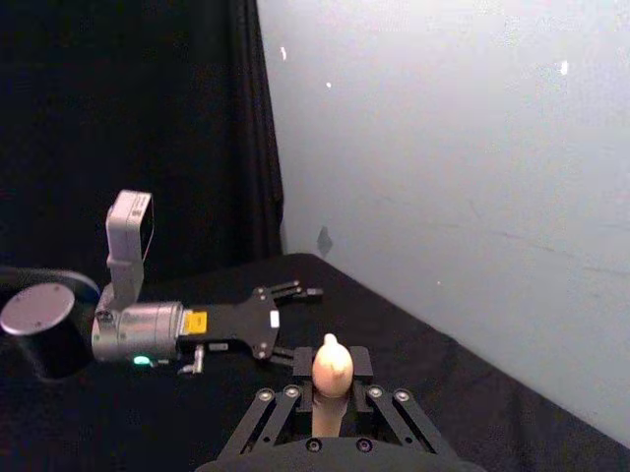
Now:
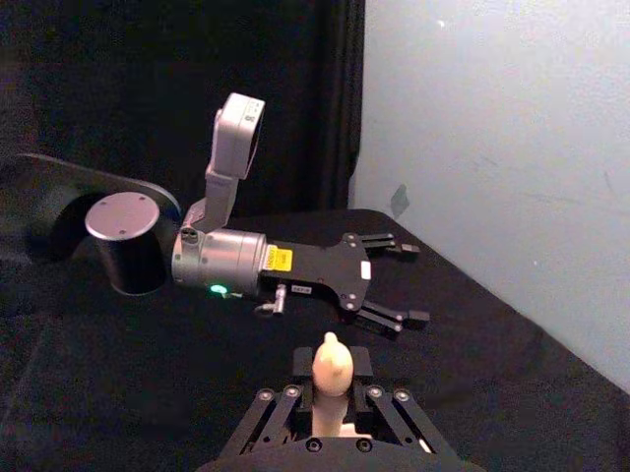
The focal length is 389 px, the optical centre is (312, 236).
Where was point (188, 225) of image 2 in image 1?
[102, 307]
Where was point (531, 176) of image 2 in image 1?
[419, 208]
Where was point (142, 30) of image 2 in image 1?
[53, 118]
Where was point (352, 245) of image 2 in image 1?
[262, 298]
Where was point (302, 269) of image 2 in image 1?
[217, 328]
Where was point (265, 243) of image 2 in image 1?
[181, 309]
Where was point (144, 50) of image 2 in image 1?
[57, 135]
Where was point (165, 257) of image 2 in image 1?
[85, 339]
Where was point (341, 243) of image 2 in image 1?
[251, 298]
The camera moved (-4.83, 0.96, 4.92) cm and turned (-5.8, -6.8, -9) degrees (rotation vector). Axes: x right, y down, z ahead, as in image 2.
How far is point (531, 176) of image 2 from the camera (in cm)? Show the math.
In image 1: (419, 208)
Lens distortion: small
With the camera's turn undone = (419, 208) rotated by (5.8, 6.8, 9) degrees = (478, 188)
Disparity in x = 478 - 531 = -53 px
Pixels from centre = 478 - 312 = 166 px
Depth = (focal length * move right - pixels from centre * move ahead) / disparity = (389 * (-4.83) - 166 * 4.92) / (-53) = (-1878.87 - 816.72) / (-53) = -2695.59 / (-53) = 50.9 cm
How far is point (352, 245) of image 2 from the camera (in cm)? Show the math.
In image 1: (262, 298)
Lens distortion: small
With the camera's turn undone = (262, 298) rotated by (5.8, 6.8, 9) degrees = (303, 253)
Disparity in x = 303 - 352 = -49 px
Pixels from centre = 303 - 312 = -9 px
Depth = (focal length * move right - pixels from centre * move ahead) / disparity = (389 * (-4.83) - (-9) * 4.92) / (-49) = (-1878.87 - (-44.28)) / (-49) = -1834.59 / (-49) = 37.4 cm
